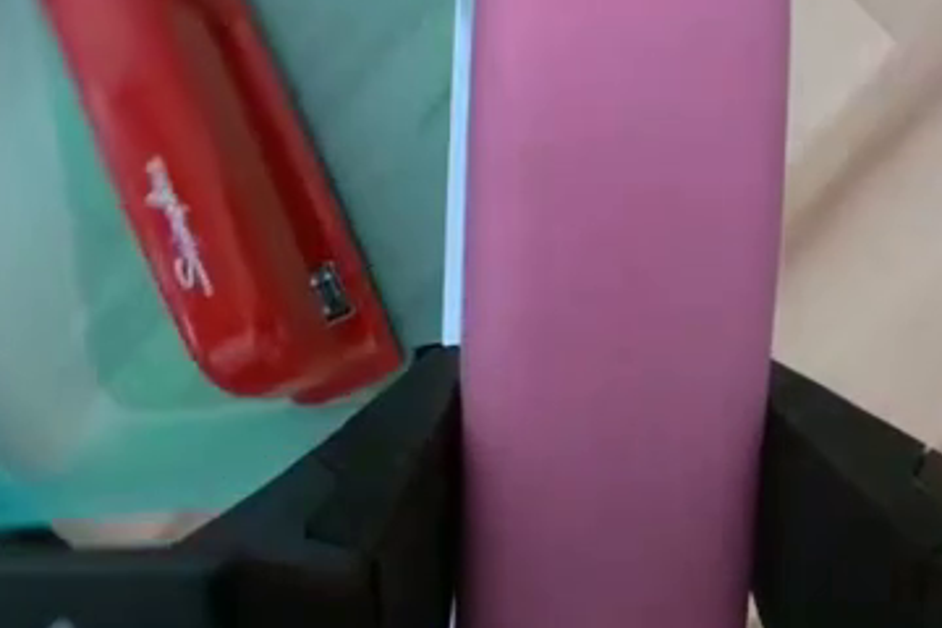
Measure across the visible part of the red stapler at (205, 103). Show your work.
Real span ≈ 5.5 cm
Opposite edges: (102, 150), (275, 73)
Span in pixels = sqrt((275 - 102)^2 + (150 - 73)^2) = 189 px
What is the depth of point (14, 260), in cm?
28.6
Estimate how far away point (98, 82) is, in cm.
22.0
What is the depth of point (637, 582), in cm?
8.3
